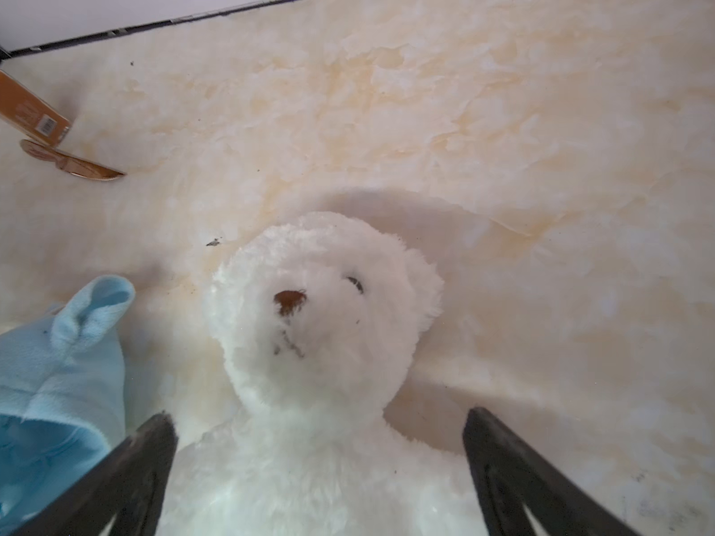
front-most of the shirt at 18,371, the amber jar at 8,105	the shirt
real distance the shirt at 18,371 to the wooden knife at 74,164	27.5 cm
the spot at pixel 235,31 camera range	34.4 cm
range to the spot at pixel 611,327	20.5 cm
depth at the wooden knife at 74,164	32.1 cm
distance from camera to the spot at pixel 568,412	19.6 cm
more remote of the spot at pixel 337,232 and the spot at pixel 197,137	the spot at pixel 197,137
